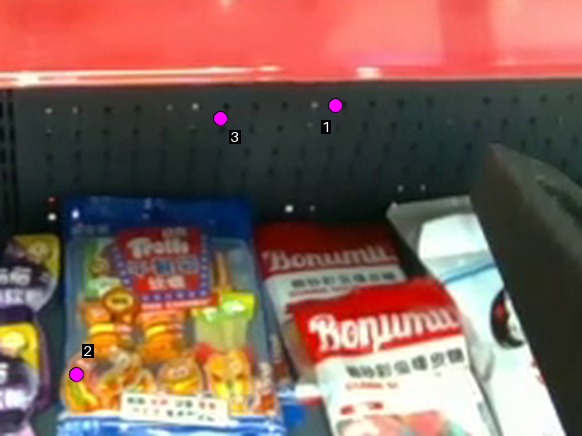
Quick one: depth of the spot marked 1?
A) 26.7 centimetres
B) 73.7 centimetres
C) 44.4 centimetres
B

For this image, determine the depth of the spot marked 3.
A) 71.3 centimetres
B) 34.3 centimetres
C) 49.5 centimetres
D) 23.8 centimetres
A

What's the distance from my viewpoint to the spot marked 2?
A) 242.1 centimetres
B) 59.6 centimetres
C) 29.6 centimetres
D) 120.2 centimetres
B

